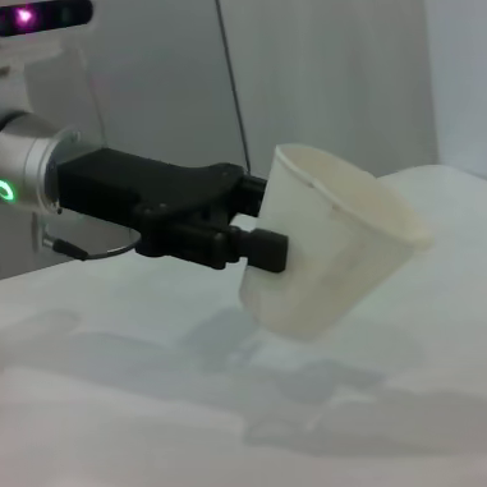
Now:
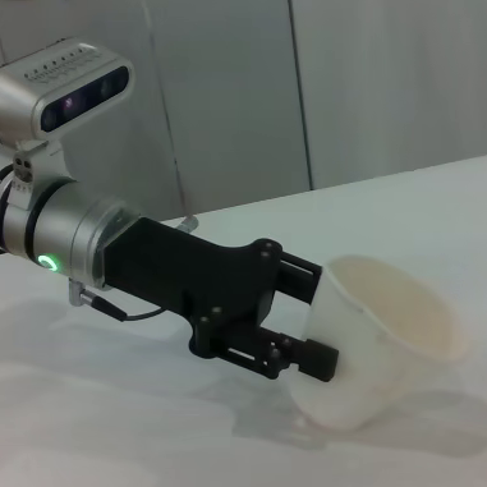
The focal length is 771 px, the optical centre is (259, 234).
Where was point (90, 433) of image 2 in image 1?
[46, 458]
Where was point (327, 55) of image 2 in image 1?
[263, 80]
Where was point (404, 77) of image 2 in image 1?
[338, 97]
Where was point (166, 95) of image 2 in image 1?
[107, 127]
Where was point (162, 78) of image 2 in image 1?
[102, 111]
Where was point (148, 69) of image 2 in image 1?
[87, 103]
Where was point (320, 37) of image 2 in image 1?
[255, 63]
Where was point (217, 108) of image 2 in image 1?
[159, 137]
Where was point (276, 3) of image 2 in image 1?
[210, 32]
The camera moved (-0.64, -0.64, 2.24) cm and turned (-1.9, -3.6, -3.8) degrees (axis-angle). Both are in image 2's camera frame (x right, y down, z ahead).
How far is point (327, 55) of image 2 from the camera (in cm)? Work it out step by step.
Same point in image 1: (263, 80)
Lens distortion: small
With the camera's turn undone = (263, 80) rotated by (1.9, 3.6, 3.8) degrees = (323, 55)
Shift in x = 323 − 327 = -4 px, too small to triangulate
Estimated depth ≈ 169.5 cm
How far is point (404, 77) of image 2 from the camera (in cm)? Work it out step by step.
Same point in image 1: (338, 97)
Lens distortion: small
With the camera's turn undone = (338, 97) rotated by (1.9, 3.6, 3.8) degrees = (398, 76)
Shift in x = 398 − 404 = -6 px, too small to triangulate
Estimated depth ≈ 138.5 cm
